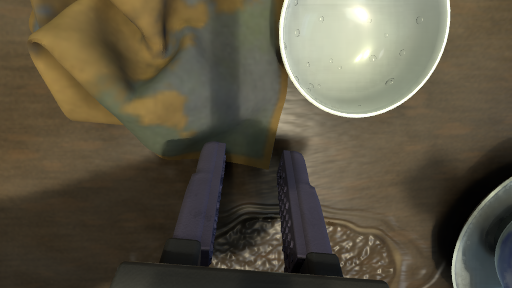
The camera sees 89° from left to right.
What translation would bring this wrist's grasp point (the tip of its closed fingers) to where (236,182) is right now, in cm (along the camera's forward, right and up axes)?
(1.8, -0.9, -1.4)

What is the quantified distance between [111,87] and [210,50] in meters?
0.04

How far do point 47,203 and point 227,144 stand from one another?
0.10 meters

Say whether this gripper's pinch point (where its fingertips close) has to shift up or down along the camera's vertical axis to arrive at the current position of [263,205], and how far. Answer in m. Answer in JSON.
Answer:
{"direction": "down", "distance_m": 0.029}

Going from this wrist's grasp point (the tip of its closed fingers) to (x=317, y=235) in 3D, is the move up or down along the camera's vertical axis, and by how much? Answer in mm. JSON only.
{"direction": "down", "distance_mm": 24}

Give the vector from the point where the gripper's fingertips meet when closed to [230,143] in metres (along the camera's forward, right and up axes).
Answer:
(0.009, -0.012, 0.008)

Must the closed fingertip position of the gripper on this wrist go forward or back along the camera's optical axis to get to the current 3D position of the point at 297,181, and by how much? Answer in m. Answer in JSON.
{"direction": "back", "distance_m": 0.021}

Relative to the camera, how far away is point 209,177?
0.338 feet

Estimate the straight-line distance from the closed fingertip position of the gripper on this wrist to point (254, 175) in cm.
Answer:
2.0

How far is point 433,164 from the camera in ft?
0.50

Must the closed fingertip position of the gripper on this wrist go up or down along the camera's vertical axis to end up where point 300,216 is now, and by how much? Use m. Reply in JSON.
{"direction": "down", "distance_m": 0.019}

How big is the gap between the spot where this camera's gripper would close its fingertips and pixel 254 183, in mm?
24

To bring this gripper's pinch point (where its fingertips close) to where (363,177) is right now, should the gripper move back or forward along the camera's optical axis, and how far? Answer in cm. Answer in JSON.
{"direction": "forward", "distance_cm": 2.1}

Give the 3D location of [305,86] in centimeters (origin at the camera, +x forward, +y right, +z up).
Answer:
(11.9, 2.2, 2.6)

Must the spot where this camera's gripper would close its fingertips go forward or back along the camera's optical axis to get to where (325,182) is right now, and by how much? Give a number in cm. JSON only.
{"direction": "forward", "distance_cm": 2.1}

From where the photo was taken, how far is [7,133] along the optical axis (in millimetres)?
134

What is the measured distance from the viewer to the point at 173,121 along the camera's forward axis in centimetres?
11.2

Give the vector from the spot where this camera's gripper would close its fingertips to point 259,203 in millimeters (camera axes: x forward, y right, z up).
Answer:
(22, 4, -27)

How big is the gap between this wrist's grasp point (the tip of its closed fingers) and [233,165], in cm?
1.9

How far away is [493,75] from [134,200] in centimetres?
20.7
